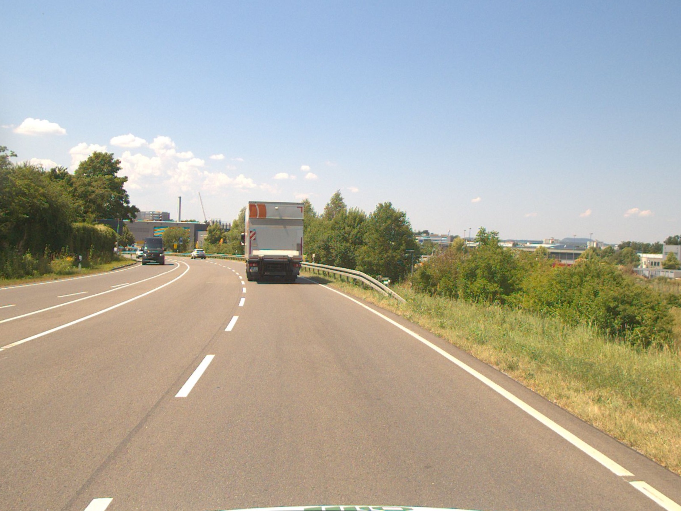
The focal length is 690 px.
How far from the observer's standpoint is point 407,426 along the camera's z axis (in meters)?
6.21

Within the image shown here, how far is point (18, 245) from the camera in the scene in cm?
4451

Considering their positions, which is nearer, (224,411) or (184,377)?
(224,411)

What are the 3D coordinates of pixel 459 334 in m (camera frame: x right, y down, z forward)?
(2.10, 1.33, 12.19)

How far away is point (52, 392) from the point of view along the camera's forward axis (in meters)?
7.36

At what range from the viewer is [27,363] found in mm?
9263

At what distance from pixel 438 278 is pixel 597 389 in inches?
1779

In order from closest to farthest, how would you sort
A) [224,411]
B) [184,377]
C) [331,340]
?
1. [224,411]
2. [184,377]
3. [331,340]

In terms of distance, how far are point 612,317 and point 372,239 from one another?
43.5m

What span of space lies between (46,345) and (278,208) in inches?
797

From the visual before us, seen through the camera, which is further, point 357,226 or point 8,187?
point 357,226

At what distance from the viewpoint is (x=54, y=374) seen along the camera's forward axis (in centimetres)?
847

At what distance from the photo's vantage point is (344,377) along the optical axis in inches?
337

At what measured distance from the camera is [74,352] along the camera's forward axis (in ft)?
33.7

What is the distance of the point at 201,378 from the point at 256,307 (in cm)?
1057

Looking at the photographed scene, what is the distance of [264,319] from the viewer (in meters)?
15.7

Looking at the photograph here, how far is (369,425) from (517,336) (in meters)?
6.80

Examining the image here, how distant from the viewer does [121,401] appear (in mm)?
6999

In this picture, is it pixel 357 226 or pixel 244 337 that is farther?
pixel 357 226

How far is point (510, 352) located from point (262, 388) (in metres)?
4.60

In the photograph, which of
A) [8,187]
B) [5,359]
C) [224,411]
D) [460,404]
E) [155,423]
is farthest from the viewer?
[8,187]

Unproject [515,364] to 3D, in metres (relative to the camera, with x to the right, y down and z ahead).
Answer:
(2.36, 1.41, 9.34)

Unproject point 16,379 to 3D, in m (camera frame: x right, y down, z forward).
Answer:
(-3.80, 1.38, 7.96)
